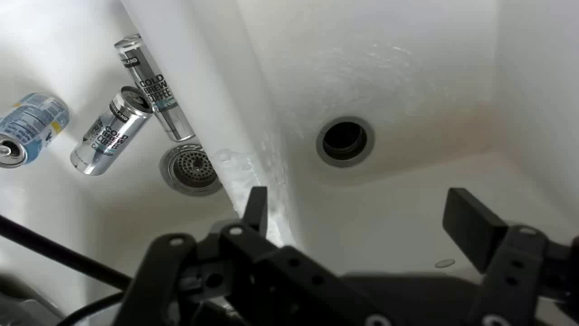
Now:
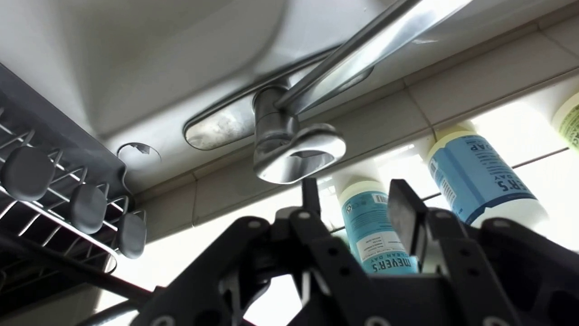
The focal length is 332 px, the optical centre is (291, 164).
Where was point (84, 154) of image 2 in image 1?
out of view
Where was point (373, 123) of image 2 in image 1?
out of view
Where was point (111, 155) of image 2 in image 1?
out of view
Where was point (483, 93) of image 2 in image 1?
out of view
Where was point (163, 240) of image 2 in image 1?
out of view
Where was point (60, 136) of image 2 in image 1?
out of view
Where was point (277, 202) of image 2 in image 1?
out of view
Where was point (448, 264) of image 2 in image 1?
on the gripper
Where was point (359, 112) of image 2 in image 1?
out of view
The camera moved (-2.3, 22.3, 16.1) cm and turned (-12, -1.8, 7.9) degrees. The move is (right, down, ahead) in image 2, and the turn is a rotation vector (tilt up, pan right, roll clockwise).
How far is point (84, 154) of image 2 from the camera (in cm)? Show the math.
Match in image 1: out of view, so can't triangulate
Depth ≈ 38.8 cm
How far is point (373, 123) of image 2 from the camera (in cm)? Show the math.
Match in image 1: out of view, so can't triangulate
Depth ≈ 39.7 cm
